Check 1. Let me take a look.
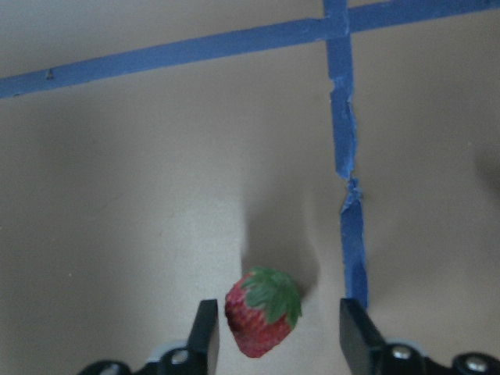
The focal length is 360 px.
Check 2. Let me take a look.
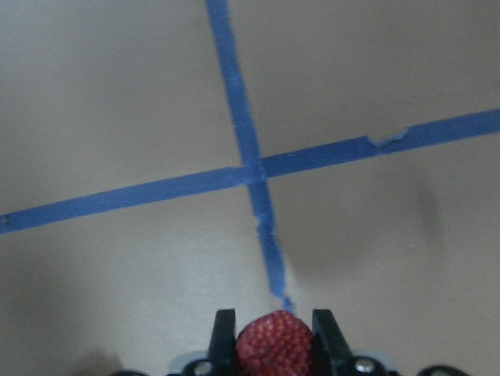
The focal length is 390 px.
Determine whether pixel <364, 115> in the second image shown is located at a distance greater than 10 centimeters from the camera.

Yep.

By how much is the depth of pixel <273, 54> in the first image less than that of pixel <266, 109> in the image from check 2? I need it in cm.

2.7 centimeters.

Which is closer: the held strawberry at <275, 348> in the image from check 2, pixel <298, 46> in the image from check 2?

The held strawberry at <275, 348> in the image from check 2.

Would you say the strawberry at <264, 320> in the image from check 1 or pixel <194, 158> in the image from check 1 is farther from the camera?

Pixel <194, 158> in the image from check 1.

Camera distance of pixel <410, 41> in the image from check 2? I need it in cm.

16.9 centimeters.

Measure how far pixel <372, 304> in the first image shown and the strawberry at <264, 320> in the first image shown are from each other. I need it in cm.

5.1 centimeters.

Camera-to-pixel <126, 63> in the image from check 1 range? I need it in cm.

16.9 centimeters.

